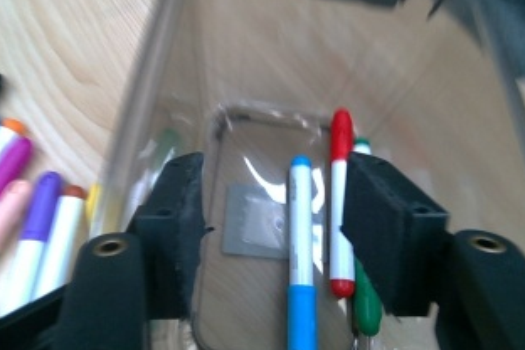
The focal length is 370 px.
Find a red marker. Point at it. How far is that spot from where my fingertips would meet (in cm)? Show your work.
Where the fingertips would meet: at (272, 176), depth: about 11.2 cm
Red marker: at (342, 259), depth: about 22.9 cm
Ahead = object depth - fingertip depth = 22.9 - 11.2 = 11.7 cm
Right of the fingertips: about 5.3 cm
Down from the fingertips: about 5.9 cm
Total distance = sqrt(ahead^2 + right^2 + down^2) = sqrt(11.7^2 + 5.3^2 + 5.9^2) = 14.1 cm
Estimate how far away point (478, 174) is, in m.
0.18
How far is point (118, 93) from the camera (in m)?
0.29
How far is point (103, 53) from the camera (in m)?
0.31
